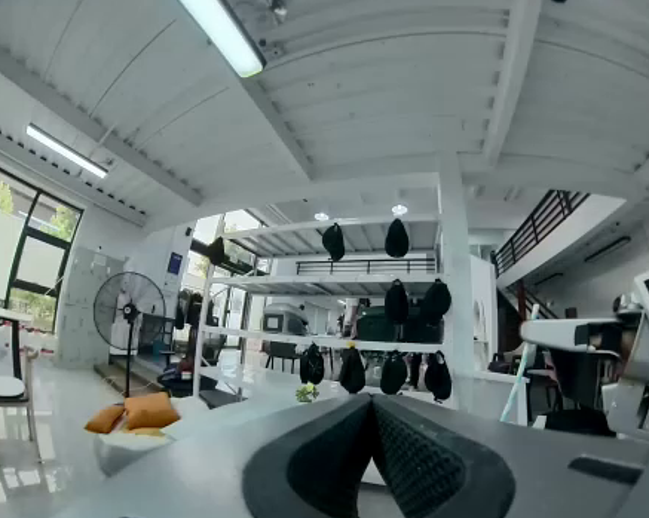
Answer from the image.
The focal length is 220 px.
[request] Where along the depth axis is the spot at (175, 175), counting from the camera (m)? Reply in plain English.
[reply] From the viewpoint of this photo, the spot at (175, 175) is 2.91m away.
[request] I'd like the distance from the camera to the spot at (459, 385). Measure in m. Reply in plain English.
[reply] The range from the camera to the spot at (459, 385) is 1.01m.
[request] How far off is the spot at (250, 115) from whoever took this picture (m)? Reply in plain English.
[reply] The camera depth at the spot at (250, 115) is 1.98m.
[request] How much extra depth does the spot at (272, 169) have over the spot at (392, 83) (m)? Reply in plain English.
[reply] The distance from the camera to the spot at (272, 169) exceeds that to the spot at (392, 83) by 1.21m.
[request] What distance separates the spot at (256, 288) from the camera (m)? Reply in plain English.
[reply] In camera coordinates, the spot at (256, 288) has a depth of 2.21m.
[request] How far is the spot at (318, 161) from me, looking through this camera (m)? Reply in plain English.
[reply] The estimated depth of the spot at (318, 161) from the camera is 2.50m.
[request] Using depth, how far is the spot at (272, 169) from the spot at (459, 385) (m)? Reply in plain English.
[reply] In the real scene, the spot at (272, 169) and the spot at (459, 385) are separated by 2.86m, point to point.
